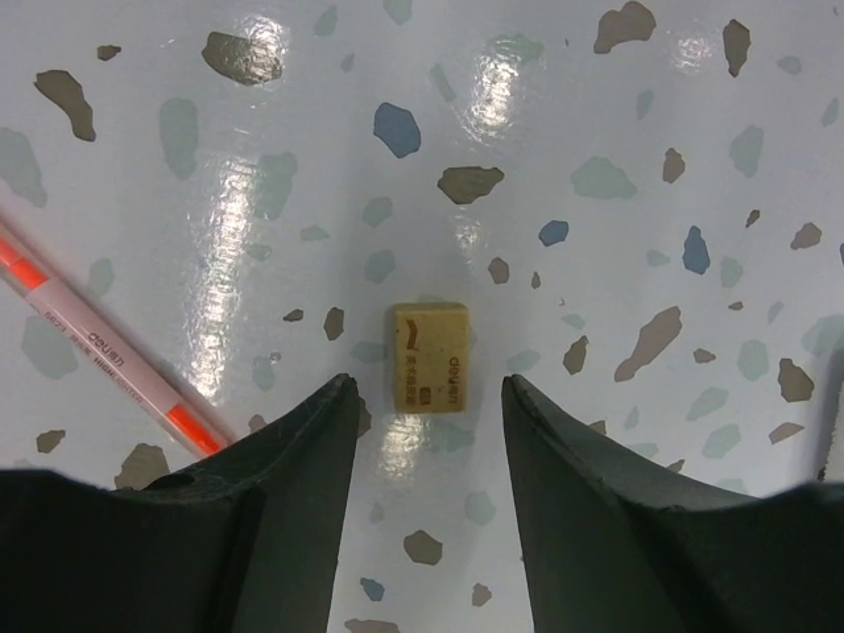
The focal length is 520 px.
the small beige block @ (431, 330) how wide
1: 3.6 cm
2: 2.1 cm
2
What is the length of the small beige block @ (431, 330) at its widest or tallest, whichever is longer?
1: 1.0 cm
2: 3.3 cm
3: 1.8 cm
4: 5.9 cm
2
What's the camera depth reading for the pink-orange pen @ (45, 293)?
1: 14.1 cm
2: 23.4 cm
1
